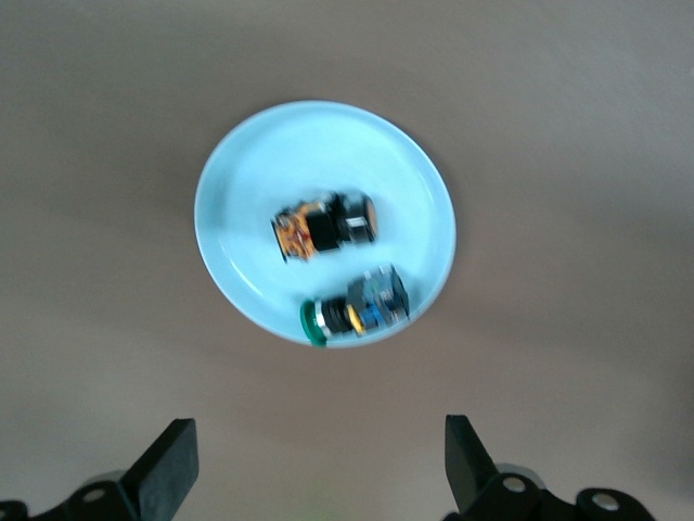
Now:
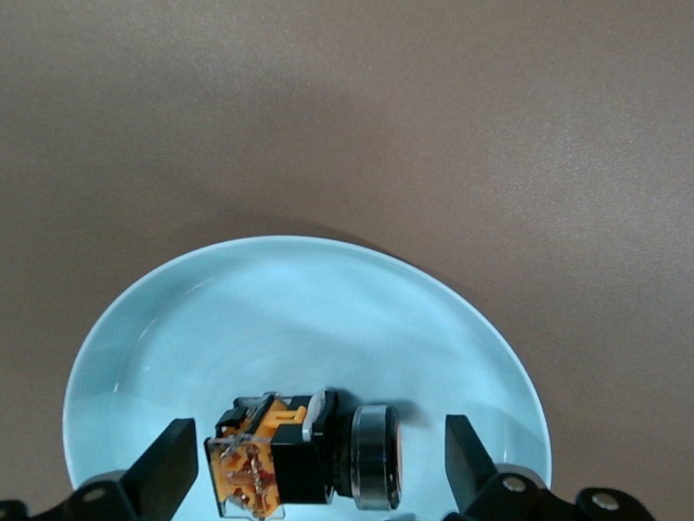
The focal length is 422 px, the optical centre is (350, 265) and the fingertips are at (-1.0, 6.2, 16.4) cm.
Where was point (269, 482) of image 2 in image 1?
[307, 238]
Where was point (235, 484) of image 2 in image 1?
[290, 243]
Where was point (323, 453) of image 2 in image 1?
[333, 220]
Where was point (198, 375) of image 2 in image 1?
[260, 198]
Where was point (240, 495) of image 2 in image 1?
[293, 248]
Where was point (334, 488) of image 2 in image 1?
[341, 238]
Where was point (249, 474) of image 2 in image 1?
[296, 236]
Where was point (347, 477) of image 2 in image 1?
[346, 231]
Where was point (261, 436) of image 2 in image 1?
[300, 215]
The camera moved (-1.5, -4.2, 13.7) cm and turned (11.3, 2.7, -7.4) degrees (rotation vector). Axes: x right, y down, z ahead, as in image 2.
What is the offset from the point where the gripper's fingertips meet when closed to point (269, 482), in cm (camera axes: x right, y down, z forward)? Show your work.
In image 1: (307, 238)
Lens distortion: small
Corrected for the turn = (307, 238) rotated by (-11.3, -2.7, 7.4) degrees = (285, 315)
Parallax in y = 315 − 482 = -167 px
Pixels from centre = 315 − 265 = 50 px
Depth = (focal length × move down − pixels from centre × move ahead) / parallax = (422 × (-4.2) − 50 × 13.7) / (-167) = (-1772.4 − 685) / (-167) = -2457.4 / (-167) = 14.7 cm
Right of the camera = (x − centre x) × depth / focal length = (269 − 350) × 14.7 / 422 = -2.8 cm
Down from the camera = (y − centre y) × depth / focal length = (482 − 265) × 14.7 / 422 = 7.6 cm
From the fingertips = (right, down, depth) − fingertips = (-2.8, 7.6, 14.7) − (-1.0, 6.2, 16.4) = (-1.8, 1.4, -1.7) cm
Between the fingers? maybe
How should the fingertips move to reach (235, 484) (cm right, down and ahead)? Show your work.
In image 1: (290, 243)
Lens distortion: small
Corrected for the turn = (290, 243) rotated by (-11.3, -2.7, 7.4) degrees = (267, 318)
Parallax in y = 318 − 484 = -166 px
Pixels from centre = 318 − 265 = 53 px
Depth = (focal length × move down − pixels from centre × move ahead) / parallax = (422 × (-4.2) − 53 × 13.7) / (-166) = (-1772.4 − 726.1) / (-166) = -2498.5 / (-166) = 15.1 cm
Right of the camera = (x − centre x) × depth / focal length = (235 − 350) × 15.1 / 422 = -4.1 cm
Down from the camera = (y − centre y) × depth / focal length = (484 − 265) × 15.1 / 422 = 7.8 cm
From the fingertips = (right, down, depth) − fingertips = (-4.1, 7.8, 15.1) − (-1.0, 6.2, 16.4) = (-3.1, 1.6, -1.3) cm
Between the fingers? maybe
